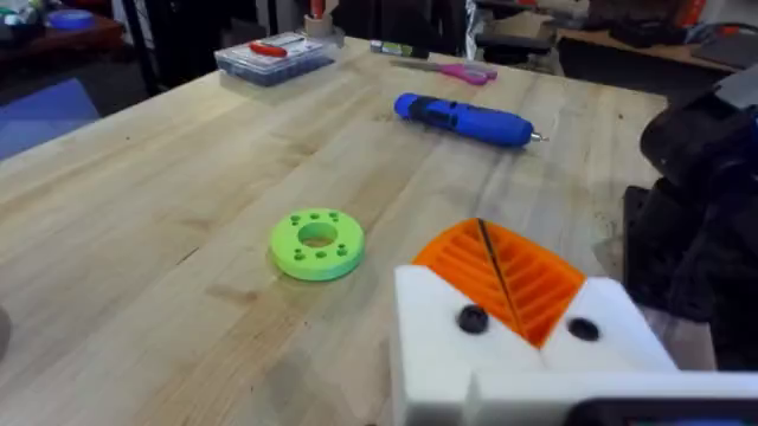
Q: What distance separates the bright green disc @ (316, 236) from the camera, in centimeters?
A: Its depth is about 43.7 centimeters.
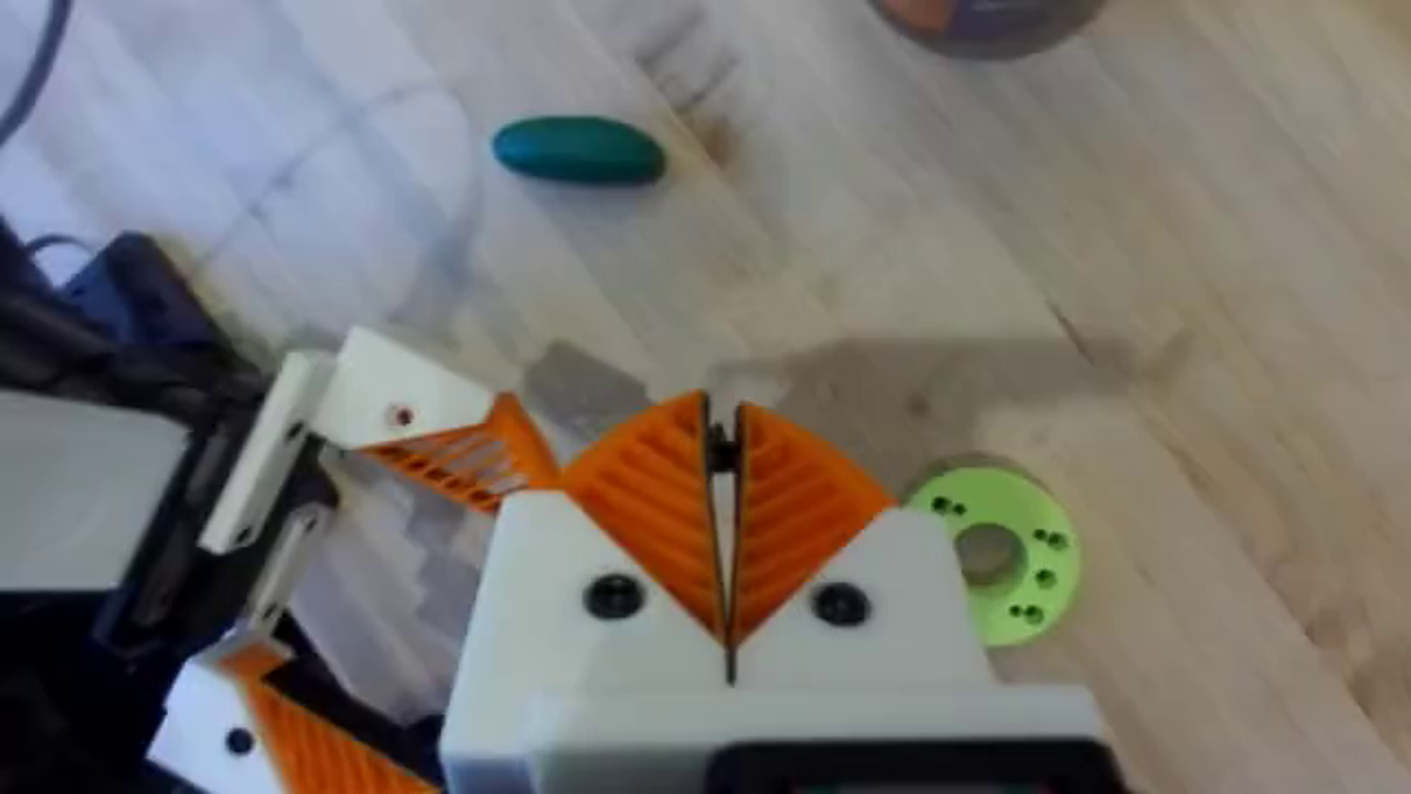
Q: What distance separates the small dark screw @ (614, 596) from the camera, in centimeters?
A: Its depth is about 13.9 centimeters.
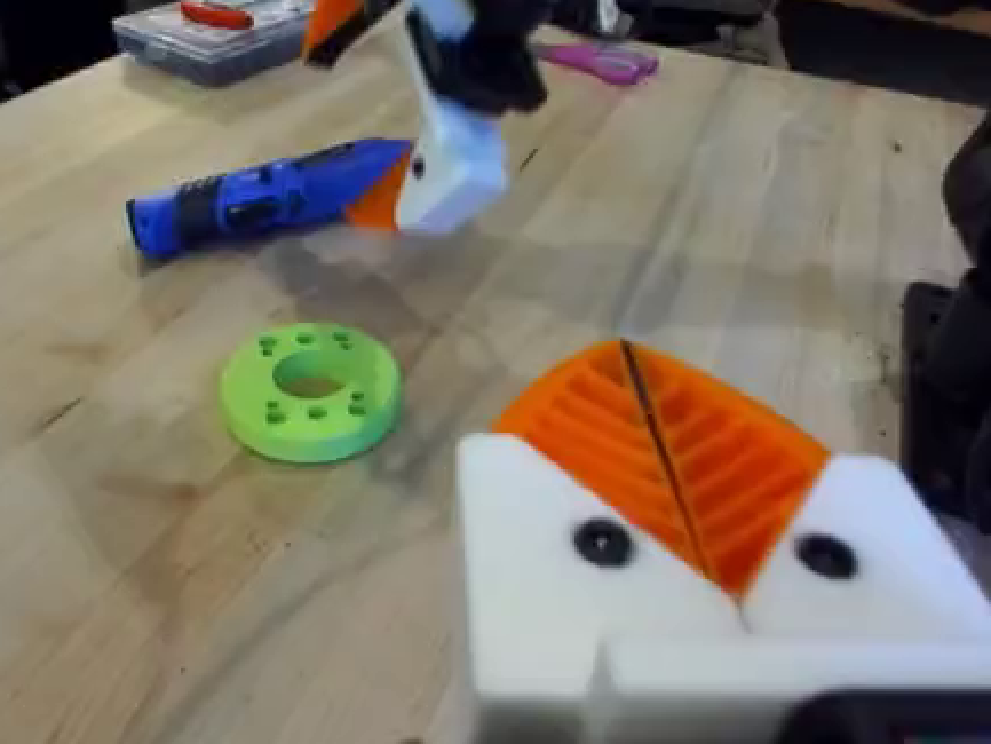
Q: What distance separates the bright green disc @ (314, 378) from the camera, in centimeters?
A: Its depth is about 43.7 centimeters.
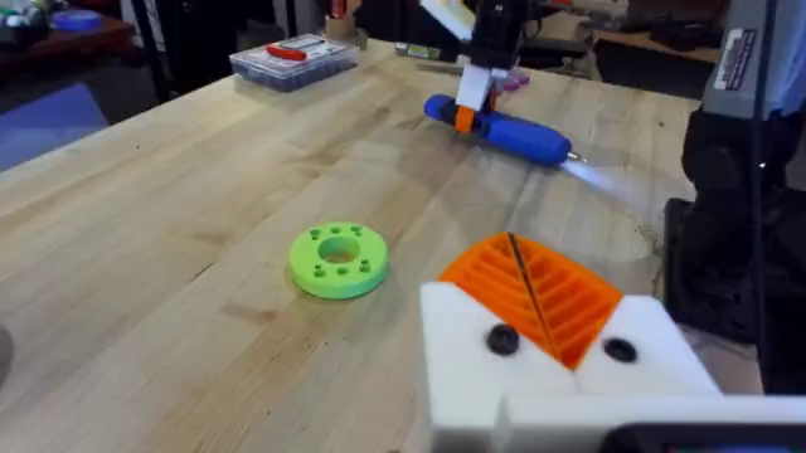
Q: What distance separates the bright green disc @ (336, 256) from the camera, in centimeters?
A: Its depth is about 43.4 centimeters.
